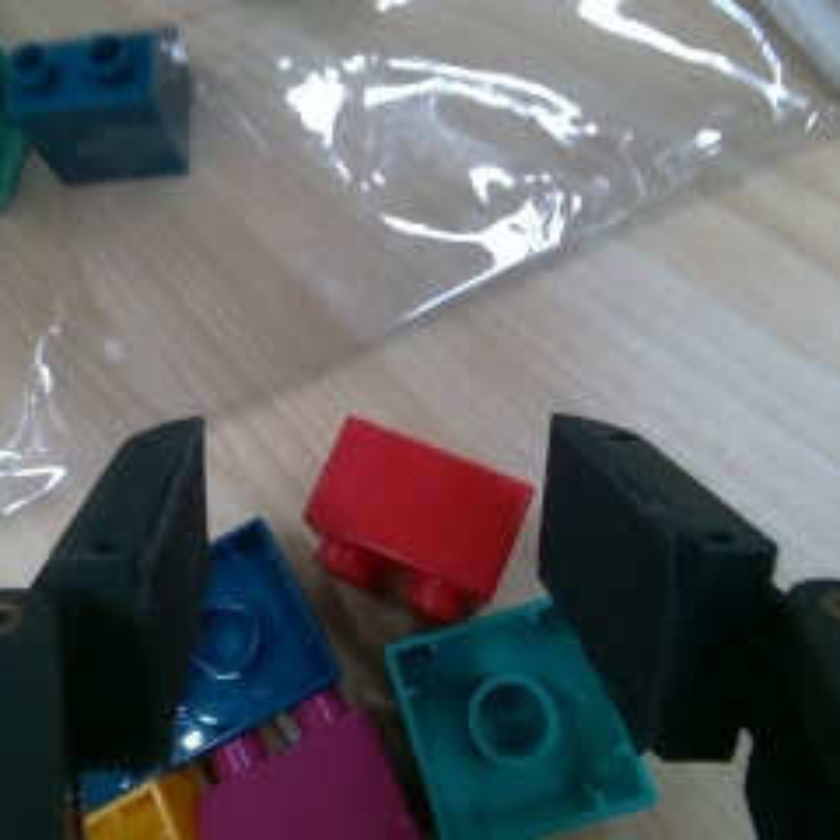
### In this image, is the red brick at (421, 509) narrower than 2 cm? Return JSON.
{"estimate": false}

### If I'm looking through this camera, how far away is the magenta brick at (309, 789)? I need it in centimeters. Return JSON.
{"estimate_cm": 12.0}

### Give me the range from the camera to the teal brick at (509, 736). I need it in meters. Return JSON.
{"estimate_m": 0.120}

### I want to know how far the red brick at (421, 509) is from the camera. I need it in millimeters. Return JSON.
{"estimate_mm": 118}

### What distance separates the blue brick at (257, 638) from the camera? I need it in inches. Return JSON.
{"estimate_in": 5.2}

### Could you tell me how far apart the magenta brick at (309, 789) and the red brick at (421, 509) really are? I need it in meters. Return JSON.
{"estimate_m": 0.048}

